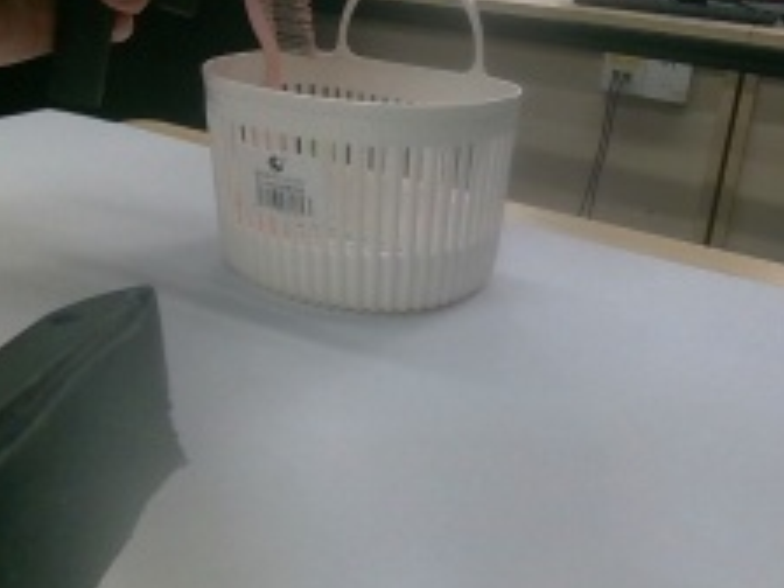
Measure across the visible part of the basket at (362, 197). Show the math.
Real size ≈ 14.1 cm
Edges: (211, 134), (512, 134)
Size in the image = 512 - 211 = 301 px
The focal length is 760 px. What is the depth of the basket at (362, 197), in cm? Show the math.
Distance = focal length × real size / size in the image = 760 × 14.1 / 301 = 35.6 cm
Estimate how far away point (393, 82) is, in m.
0.428
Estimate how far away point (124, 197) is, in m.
0.478
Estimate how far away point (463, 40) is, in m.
1.630
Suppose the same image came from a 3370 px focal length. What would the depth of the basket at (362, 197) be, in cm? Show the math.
Distance = focal length × real size / size in the image = 3370 × 14.1 / 301 = 157.9 cm
